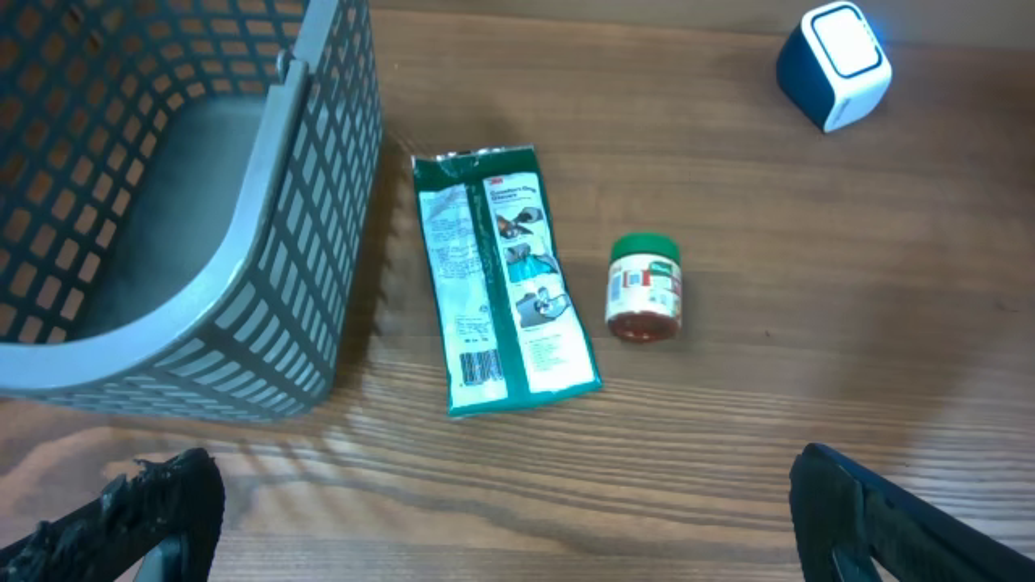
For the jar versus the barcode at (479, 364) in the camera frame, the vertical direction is up.
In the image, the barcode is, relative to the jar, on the left.
